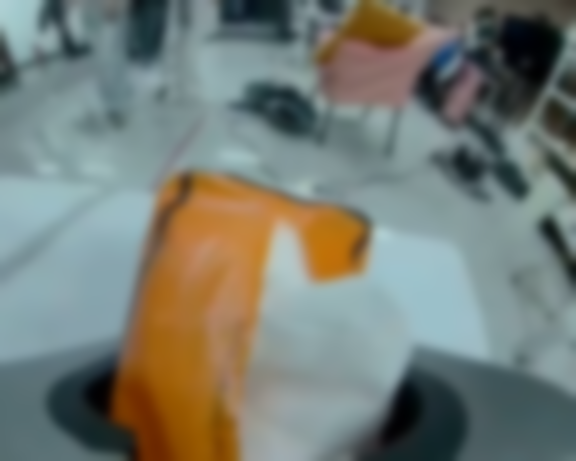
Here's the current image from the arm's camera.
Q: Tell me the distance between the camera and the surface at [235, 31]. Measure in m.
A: Around 4.05 m
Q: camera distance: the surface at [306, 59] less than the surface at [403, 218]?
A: No
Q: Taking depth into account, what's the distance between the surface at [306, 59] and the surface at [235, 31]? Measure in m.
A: Around 2.96 m
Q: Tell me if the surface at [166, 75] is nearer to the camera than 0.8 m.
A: No
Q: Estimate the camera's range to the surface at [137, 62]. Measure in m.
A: Around 2.28 m
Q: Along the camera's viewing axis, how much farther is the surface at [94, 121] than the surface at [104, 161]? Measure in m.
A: Around 0.25 m
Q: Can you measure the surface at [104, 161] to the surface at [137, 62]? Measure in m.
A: Around 2.74 m
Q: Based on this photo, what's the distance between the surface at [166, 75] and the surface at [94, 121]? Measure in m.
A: Around 1.09 m
